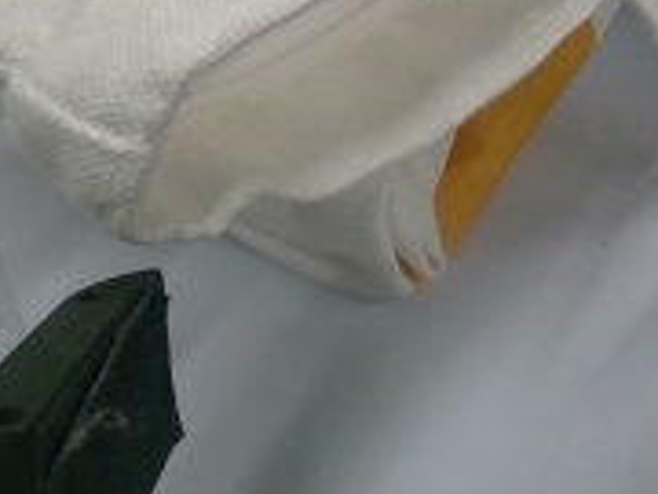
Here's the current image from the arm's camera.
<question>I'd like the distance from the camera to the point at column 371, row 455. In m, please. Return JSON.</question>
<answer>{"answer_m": 0.159}</answer>
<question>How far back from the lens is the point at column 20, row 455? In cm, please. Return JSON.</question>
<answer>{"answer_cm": 6.4}</answer>
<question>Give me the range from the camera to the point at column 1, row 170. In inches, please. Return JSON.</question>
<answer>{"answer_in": 7.2}</answer>
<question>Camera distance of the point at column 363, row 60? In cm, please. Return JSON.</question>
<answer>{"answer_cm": 11.8}</answer>
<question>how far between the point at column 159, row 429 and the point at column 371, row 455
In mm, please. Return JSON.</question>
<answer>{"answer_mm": 77}</answer>
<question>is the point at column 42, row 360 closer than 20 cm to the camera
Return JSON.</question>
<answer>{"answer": true}</answer>
